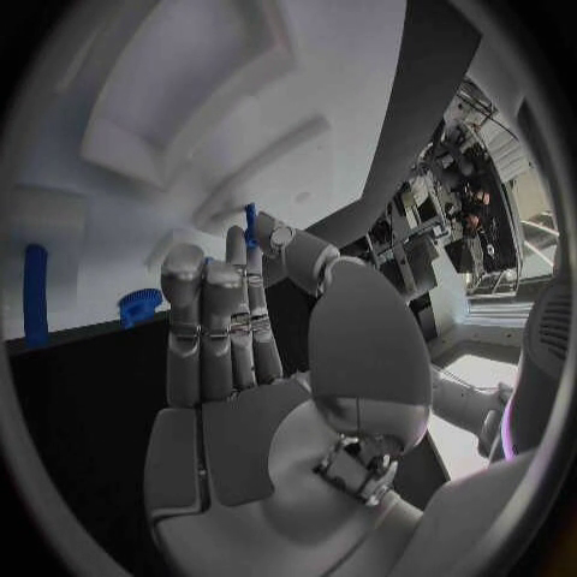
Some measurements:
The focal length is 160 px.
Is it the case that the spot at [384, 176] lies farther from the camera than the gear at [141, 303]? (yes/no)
yes
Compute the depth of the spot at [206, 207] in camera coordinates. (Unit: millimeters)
about 102 mm
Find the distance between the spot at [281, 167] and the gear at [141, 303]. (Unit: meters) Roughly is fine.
about 0.20 m
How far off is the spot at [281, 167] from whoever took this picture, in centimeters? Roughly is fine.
about 10 cm
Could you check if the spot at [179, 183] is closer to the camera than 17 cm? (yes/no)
yes
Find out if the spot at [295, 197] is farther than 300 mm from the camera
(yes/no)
no
